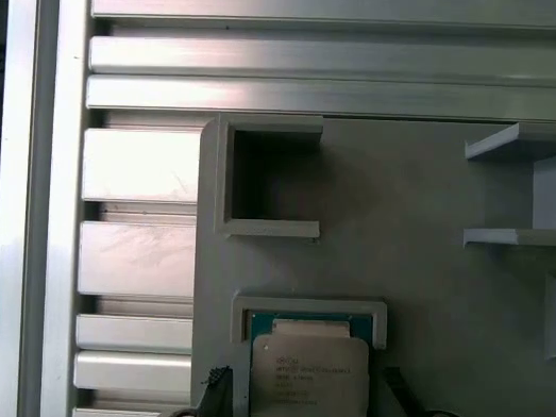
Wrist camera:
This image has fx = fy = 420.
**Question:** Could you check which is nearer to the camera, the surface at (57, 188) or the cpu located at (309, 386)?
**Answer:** The cpu located at (309, 386)

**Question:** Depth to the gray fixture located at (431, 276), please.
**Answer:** About 16.7 centimetres

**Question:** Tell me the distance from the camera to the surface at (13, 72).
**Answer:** About 18.0 centimetres

